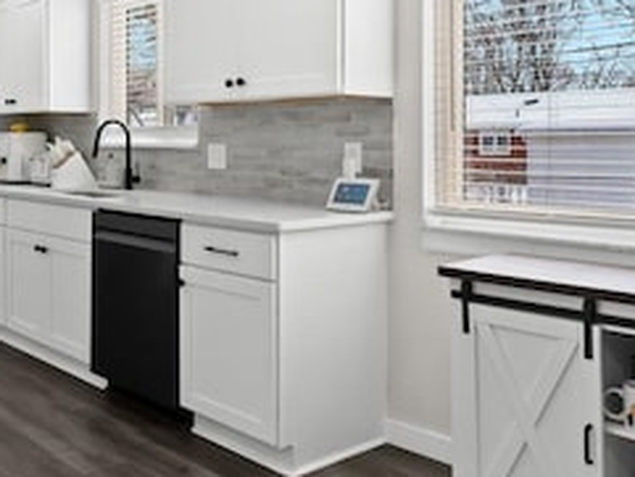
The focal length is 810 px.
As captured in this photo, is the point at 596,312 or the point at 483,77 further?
the point at 483,77

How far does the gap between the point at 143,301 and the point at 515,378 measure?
160 cm

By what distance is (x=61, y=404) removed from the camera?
3.64 meters

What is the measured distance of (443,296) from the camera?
3317mm

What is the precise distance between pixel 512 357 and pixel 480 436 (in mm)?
276

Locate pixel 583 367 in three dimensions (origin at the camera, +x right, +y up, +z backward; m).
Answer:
(0.67, -0.33, -2.45)

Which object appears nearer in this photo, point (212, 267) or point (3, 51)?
point (212, 267)

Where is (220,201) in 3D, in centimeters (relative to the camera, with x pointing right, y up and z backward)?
(-47, 17, -382)

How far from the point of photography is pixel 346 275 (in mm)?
3267

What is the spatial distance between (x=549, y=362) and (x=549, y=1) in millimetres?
1305

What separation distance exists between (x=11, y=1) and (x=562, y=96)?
3461mm

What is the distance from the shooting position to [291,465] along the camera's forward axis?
312cm

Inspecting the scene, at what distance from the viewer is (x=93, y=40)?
4795 millimetres

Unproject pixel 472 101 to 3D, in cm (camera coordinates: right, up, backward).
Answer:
(56, 53, -328)

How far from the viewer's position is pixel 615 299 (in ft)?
7.76

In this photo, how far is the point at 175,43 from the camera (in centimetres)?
372

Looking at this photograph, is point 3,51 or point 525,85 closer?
point 525,85

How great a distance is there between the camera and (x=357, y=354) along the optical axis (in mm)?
3353

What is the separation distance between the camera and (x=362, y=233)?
10.9 ft

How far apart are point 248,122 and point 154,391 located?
136 centimetres

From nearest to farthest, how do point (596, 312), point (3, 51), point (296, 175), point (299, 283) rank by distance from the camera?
point (596, 312) → point (299, 283) → point (296, 175) → point (3, 51)

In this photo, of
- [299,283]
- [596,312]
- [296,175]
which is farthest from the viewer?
[296,175]

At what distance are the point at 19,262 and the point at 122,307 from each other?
3.32ft
